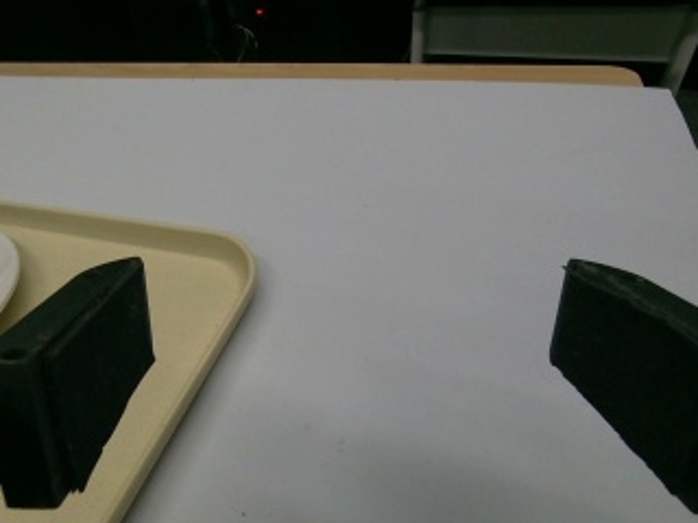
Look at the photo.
dist the point at (86, 151) to the point at (448, 68)?
(a) 0.19 metres (b) 0.60 metres (c) 0.34 metres (d) 0.10 metres
c
dist the point at (609, 369) to the point at (378, 271)?
(a) 0.10 metres (b) 0.04 metres (c) 0.15 metres (d) 0.06 metres
c
dist the point at (90, 290) to the point at (35, 406)? Roughly is fine.
0.02 metres.
Please report the distance between the lens and the point at (282, 349).
(a) 0.42 metres (b) 0.20 metres
b
I'd like to know which is nearer the camera: the point at (35, 406) or the point at (86, 151).
(a) the point at (86, 151) (b) the point at (35, 406)
b
Report the depth value at the point at (609, 369).
(a) 0.08 metres (b) 0.06 metres
a
Between the point at (90, 290) and the point at (448, 68), which is nearer the lens?
(a) the point at (448, 68) (b) the point at (90, 290)
b
What's the z-distance of the point at (378, 271) from the camera?
(a) 0.33 metres (b) 0.23 metres
b
